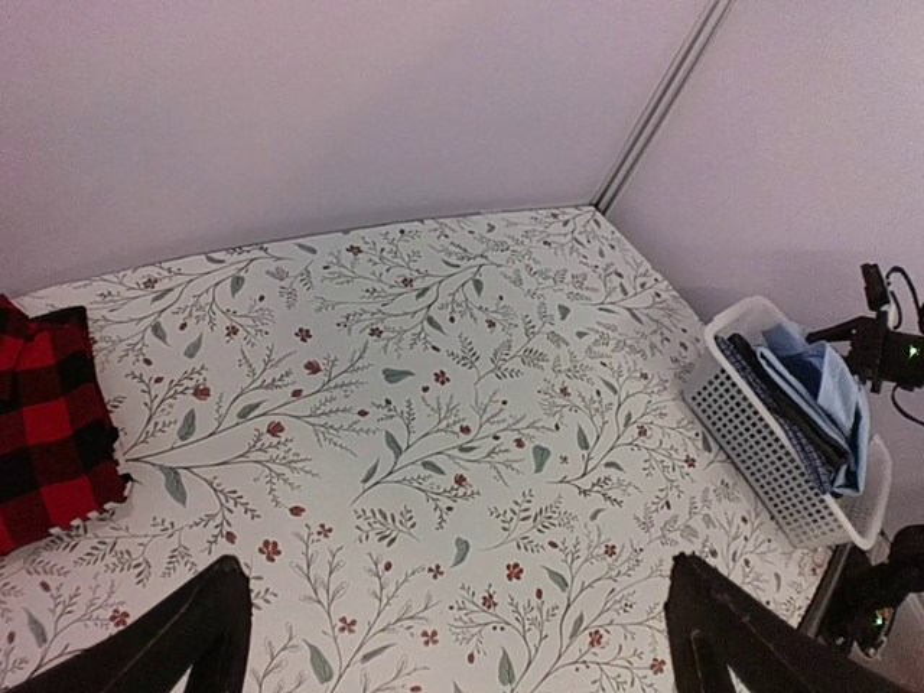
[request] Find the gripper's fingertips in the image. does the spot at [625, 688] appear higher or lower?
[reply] lower
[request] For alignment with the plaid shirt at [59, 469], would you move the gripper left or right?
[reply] left
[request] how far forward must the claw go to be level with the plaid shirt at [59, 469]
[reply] about 13.5 centimetres
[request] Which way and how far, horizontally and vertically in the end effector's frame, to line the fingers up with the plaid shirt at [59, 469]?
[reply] 28.4 centimetres to the left, 11.0 centimetres down
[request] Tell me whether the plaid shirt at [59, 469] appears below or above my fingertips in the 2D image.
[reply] above
